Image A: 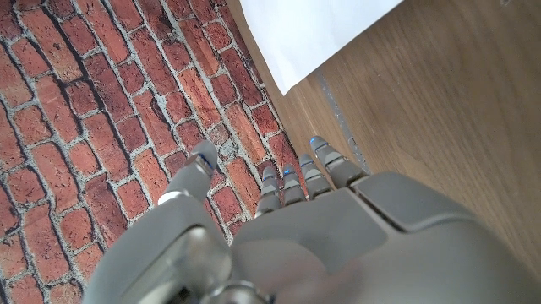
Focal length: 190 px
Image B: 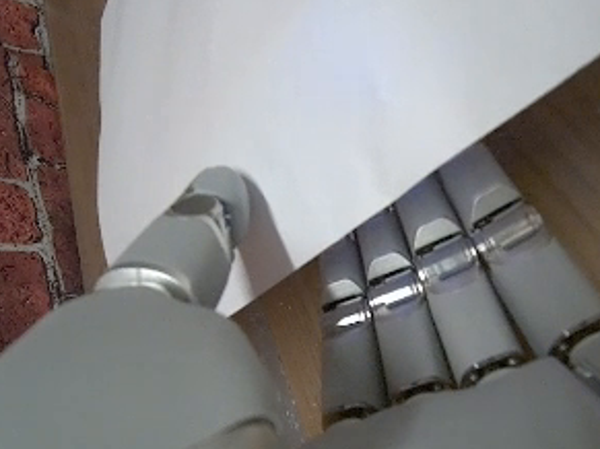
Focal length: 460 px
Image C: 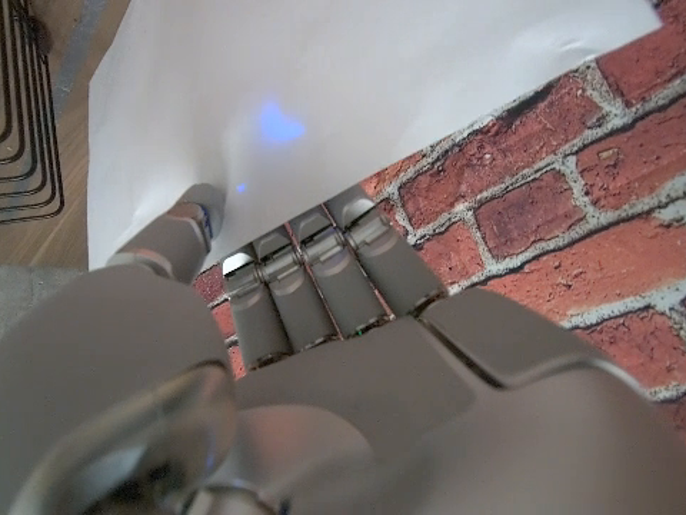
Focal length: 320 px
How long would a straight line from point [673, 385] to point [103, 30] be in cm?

63.4 cm.

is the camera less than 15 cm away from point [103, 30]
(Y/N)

N.

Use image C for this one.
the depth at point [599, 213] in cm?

32.9 cm.

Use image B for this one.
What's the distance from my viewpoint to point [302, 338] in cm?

25.3 cm.

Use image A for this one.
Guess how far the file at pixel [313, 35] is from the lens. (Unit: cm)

16.2 cm.

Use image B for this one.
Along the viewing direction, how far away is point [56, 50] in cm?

71.7 cm.

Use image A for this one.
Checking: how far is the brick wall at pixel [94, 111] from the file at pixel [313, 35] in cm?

62.4 cm.

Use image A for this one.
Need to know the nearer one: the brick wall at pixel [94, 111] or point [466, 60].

Point [466, 60].

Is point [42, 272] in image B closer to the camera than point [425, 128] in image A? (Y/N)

N.

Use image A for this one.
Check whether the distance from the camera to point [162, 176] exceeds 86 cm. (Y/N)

N.

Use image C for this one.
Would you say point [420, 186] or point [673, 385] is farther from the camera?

Point [420, 186].

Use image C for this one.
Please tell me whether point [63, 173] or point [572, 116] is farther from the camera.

Point [63, 173].

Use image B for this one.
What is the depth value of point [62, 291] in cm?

52.4 cm.

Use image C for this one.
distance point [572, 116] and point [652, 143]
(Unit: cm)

6.3 cm.

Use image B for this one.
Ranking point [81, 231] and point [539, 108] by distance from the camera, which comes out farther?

Point [81, 231].

